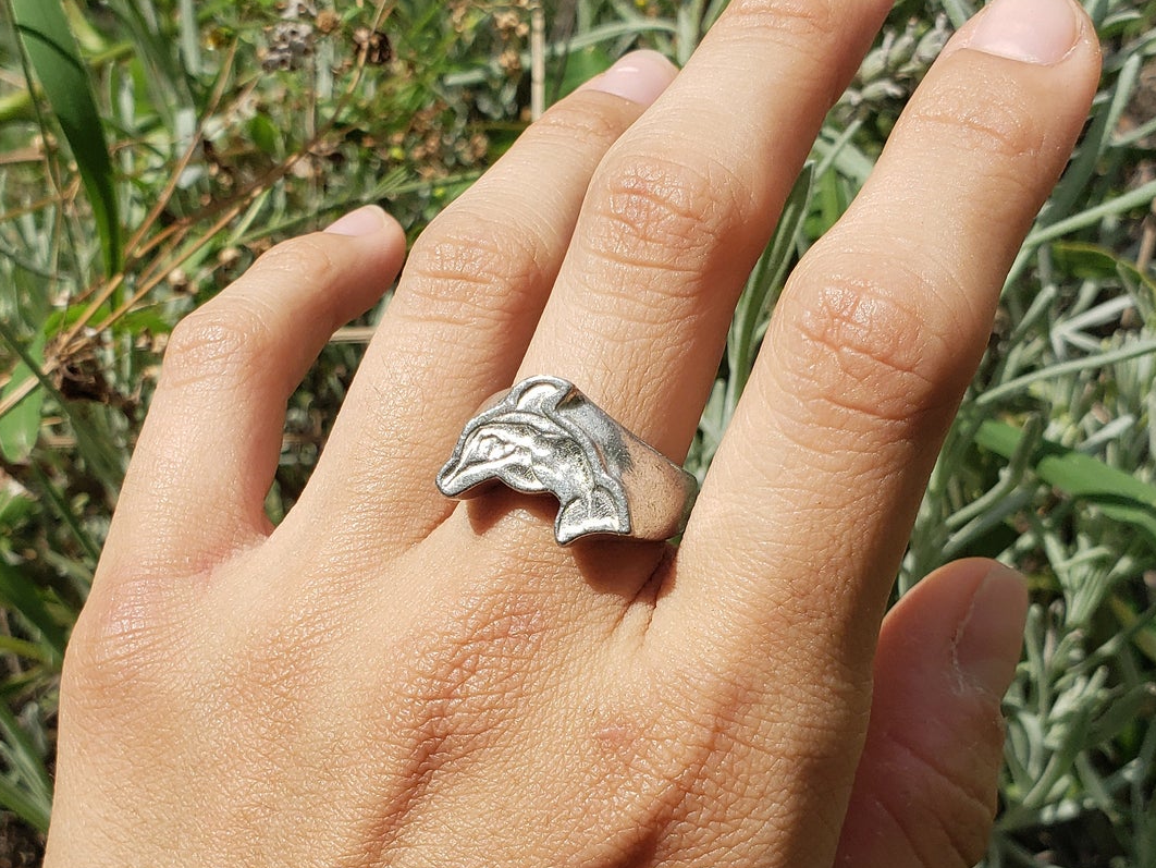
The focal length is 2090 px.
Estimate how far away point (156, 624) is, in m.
0.22
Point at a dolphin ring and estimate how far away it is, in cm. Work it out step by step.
Pixel: (569, 464)
Edges: (466, 426), (689, 504)
Size in the image = √((689 − 466)² + (504 − 426)²) = 236 px
Actual size ≈ 2.3 cm
Depth = focal length × actual size ÷ size in the image = 2090 × 2.3 ÷ 236 = 20.4 cm
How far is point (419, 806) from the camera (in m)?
0.21
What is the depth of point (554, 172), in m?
0.23
